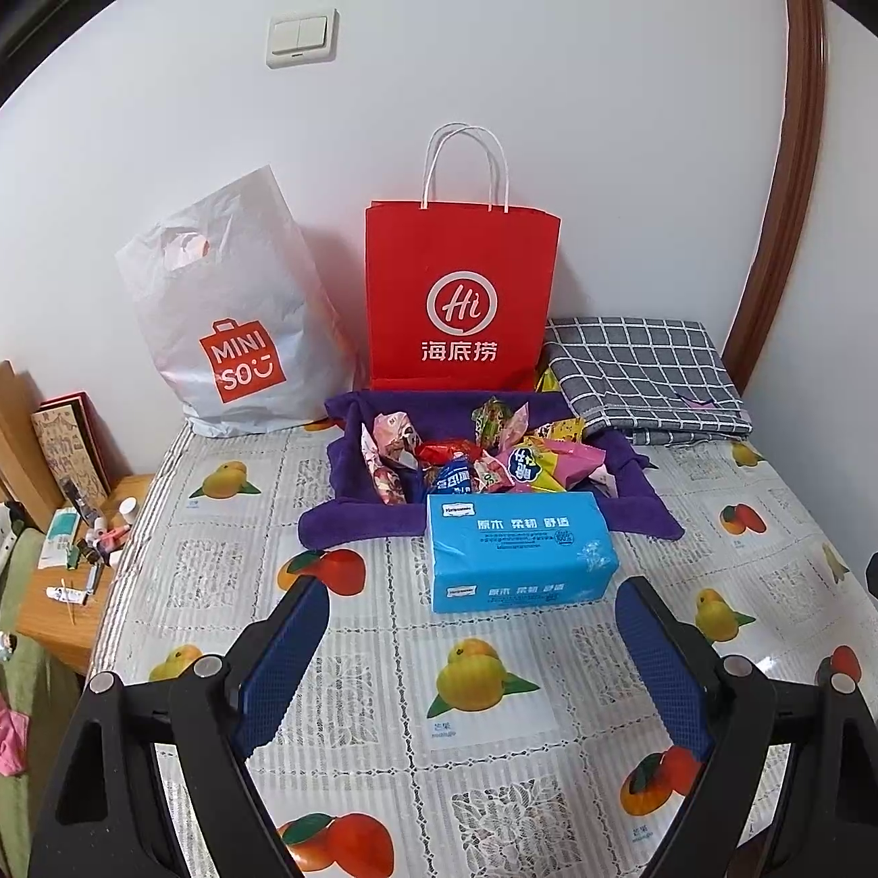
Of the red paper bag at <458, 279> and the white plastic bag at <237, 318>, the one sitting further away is the red paper bag.
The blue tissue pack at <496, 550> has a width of 99 mm.
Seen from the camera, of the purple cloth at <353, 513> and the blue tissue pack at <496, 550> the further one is the purple cloth.
